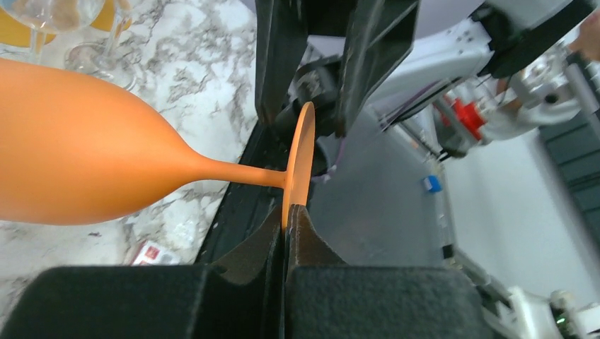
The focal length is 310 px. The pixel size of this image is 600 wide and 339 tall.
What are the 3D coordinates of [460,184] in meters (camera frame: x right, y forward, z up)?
(1.195, 2.301, -0.087)

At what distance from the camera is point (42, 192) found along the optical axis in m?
0.127

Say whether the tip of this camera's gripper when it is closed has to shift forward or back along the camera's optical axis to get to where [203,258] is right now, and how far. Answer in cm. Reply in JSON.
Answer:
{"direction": "forward", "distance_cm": 17.8}

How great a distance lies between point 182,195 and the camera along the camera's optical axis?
34.2 cm

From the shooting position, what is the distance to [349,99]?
0.121 meters

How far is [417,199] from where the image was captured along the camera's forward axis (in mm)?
727

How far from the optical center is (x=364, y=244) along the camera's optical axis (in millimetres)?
518

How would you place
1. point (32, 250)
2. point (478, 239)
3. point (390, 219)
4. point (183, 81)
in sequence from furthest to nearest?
point (478, 239) → point (390, 219) → point (183, 81) → point (32, 250)

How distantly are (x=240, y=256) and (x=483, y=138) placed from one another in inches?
59.14

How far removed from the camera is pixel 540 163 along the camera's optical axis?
6.538 ft

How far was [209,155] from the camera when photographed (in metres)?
0.391

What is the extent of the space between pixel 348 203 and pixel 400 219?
0.528ft

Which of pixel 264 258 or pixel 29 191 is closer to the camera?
pixel 264 258

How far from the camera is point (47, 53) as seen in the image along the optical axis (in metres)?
0.312

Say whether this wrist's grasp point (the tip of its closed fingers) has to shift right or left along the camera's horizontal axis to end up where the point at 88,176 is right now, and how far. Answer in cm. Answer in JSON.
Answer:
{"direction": "left", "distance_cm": 8.3}

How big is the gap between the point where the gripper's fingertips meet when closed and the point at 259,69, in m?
0.067

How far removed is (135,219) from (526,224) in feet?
7.333

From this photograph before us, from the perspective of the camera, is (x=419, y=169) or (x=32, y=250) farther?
(x=419, y=169)

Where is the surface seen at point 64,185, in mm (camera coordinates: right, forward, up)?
(-100, 127, -5)

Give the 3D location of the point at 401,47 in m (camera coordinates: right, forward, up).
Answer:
(0.053, 0.164, 0.068)

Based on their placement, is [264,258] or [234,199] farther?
[234,199]

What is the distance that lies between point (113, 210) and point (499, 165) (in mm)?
2518

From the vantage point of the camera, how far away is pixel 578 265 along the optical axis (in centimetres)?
163.4

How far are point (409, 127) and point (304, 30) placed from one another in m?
0.762

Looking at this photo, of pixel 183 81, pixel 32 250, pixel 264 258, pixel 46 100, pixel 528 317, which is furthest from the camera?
pixel 528 317

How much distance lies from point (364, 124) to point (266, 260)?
666mm

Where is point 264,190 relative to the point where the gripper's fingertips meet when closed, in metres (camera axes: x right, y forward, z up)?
(-0.046, 0.278, -0.005)
